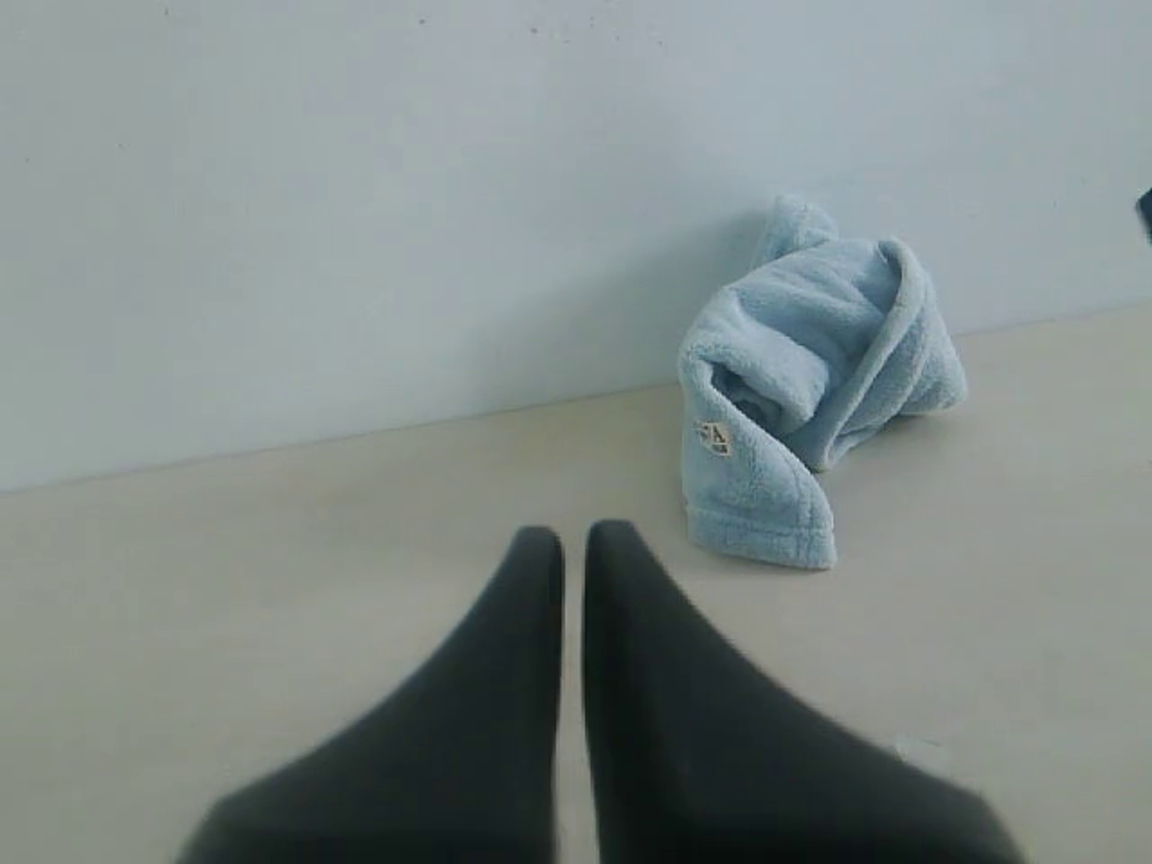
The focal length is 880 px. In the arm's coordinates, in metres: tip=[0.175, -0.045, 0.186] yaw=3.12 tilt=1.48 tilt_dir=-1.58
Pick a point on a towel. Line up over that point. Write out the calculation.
Towel: pixel (809, 398)
Going straight down, the gripper lands: below the picture
Error right in the picture ≈ 0.125 m
Error up in the picture ≈ 0.367 m
Picture right, in the arm's axes = (cos(yaw), sin(yaw)) = (cos(3.12), sin(3.12)) = (-1.000, 0.022)
Picture up, in the arm's axes = (-sin(yaw), cos(yaw)) = (-0.022, -1.000)
Move = error right × picture right + error up × picture up = 0.125 × (-1.000, 0.022) + 0.367 × (-0.022, -1.000) = (-0.133, -0.364) m
New position = tip + move = (0.175, -0.045) + (-0.133, -0.364) = (0.042, -0.409) m
Distance to move = √((-0.133)² + (-0.364)²) = 0.388 m
Lined up before moving (within 0.02 m)? 0.388 ≥ 0.02, so no
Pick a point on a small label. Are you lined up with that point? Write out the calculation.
Small label: pixel (715, 440)
Going straight down, the gripper lands: below the picture
Error right in the picture ≈ 0.067 m
Error up in the picture ≈ 0.337 m
Picture right, in the arm's axes = (cos(yaw), sin(yaw)) = (cos(3.12), sin(3.12)) = (-1.000, 0.022)
Picture up, in the arm's axes = (-sin(yaw), cos(yaw)) = (-0.022, -1.000)
Move = error right × picture right + error up × picture up = 0.067 × (-1.000, 0.022) + 0.337 × (-0.022, -1.000) = (-0.074, -0.336) m
New position = tip + move = (0.175, -0.045) + (-0.074, -0.336) = (0.101, -0.381) m
Distance to move = √((-0.074)² + (-0.336)²) = 0.344 m
Lined up (within 0.02 m)? 0.344 ≥ 0.02, so no
